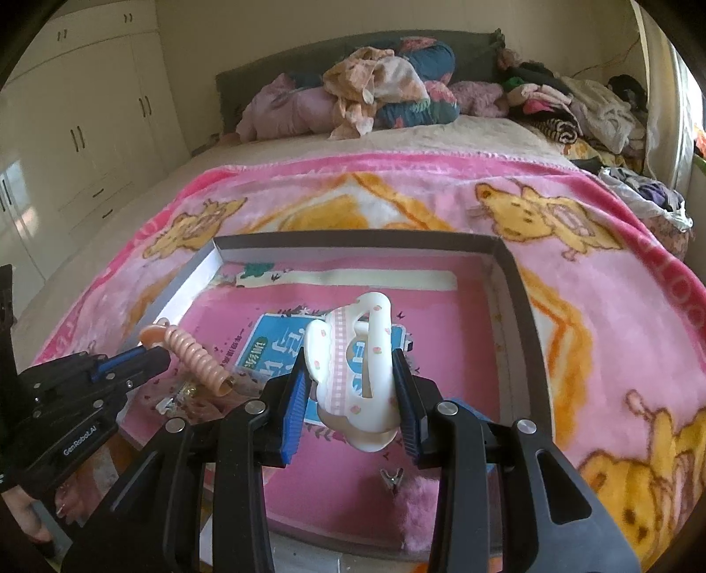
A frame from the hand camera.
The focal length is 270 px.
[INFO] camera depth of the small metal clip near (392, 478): 11.1 cm.
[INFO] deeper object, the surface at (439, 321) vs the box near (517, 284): The surface at (439, 321).
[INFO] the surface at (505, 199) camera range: 32.9 cm.
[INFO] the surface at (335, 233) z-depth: 24.9 cm.
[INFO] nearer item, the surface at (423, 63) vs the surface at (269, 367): The surface at (269, 367).
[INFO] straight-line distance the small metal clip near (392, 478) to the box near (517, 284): 15.0 cm.
